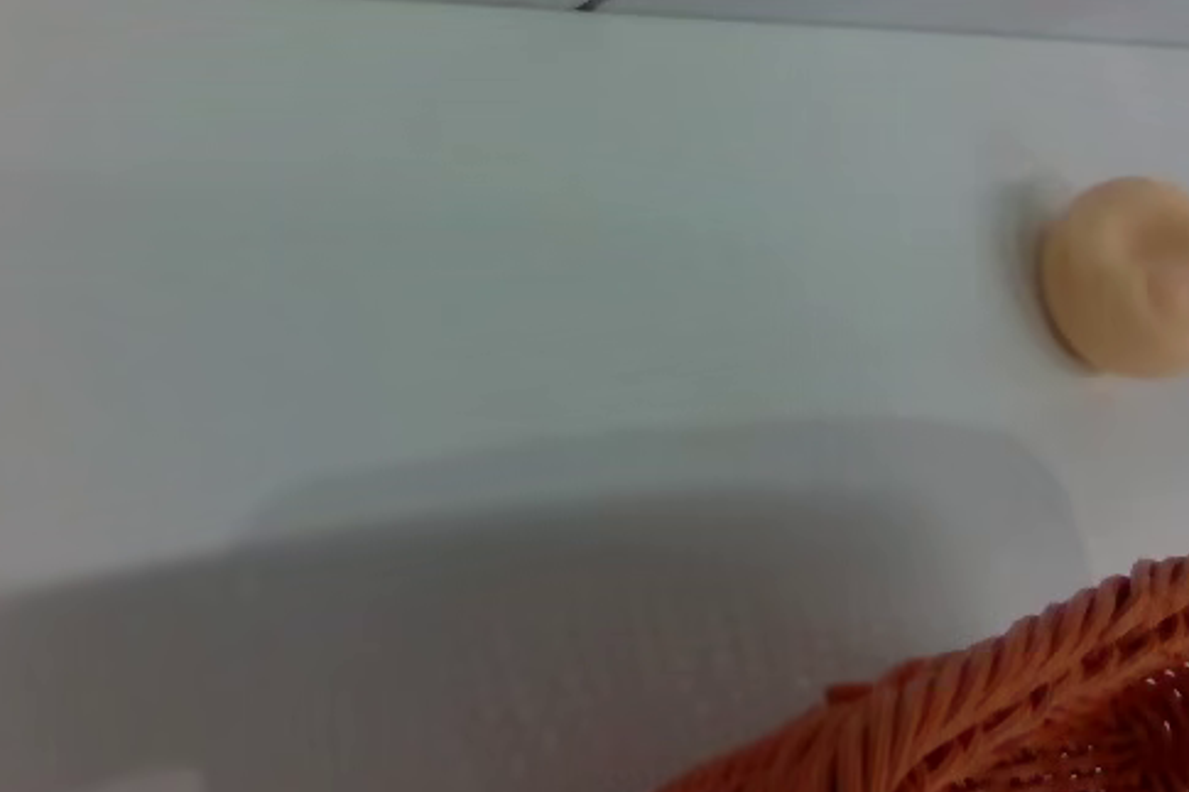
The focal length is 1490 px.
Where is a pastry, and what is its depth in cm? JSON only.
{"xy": [1128, 278], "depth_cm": 45.0}
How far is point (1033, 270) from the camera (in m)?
0.472
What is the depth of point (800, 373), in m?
0.387
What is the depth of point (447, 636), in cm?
29.4
